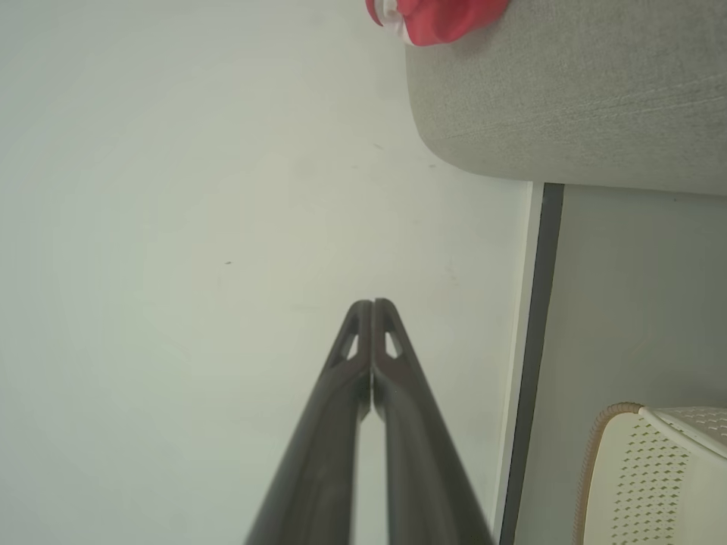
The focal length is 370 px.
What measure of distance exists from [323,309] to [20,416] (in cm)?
53.2

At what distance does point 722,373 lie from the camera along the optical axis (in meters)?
0.374

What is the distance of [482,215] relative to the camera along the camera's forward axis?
0.658m

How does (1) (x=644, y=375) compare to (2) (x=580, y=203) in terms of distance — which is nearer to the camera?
(1) (x=644, y=375)

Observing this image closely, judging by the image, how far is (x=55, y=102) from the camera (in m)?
0.543

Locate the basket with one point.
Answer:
(696, 485)

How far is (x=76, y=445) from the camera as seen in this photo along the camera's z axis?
632 mm

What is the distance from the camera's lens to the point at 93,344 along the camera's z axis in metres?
0.607

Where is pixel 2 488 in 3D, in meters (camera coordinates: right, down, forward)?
(-0.637, 0.379, 0.628)

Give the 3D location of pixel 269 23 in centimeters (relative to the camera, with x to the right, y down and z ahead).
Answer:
(-13.2, -35.5, 56.0)

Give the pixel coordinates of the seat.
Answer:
(643,91)

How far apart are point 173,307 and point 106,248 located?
0.129m

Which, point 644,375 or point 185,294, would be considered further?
point 185,294

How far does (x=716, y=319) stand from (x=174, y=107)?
0.751 m

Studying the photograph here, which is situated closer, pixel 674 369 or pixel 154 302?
pixel 674 369

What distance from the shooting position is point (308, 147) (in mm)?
598

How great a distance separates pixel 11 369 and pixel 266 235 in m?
0.462

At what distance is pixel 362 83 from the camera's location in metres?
0.592

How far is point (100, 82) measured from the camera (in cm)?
54.5
